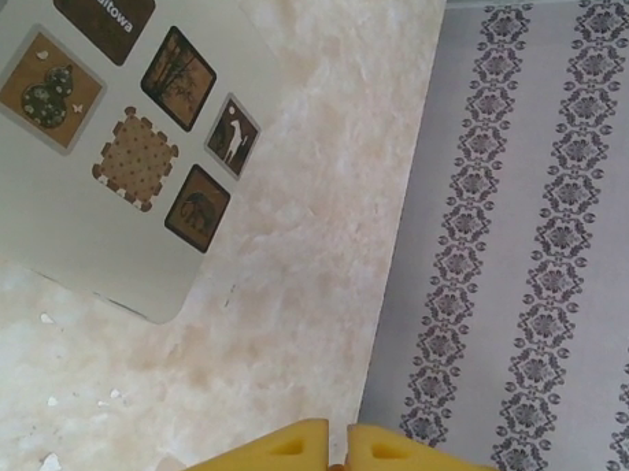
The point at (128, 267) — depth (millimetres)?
270 millimetres

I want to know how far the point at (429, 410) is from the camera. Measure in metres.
0.751 metres

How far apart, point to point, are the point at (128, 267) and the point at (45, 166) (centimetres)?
6.5 centimetres

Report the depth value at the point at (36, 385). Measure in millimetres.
328 millimetres

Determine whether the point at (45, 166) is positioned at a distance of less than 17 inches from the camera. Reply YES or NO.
YES

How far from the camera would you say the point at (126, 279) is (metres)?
0.270 metres

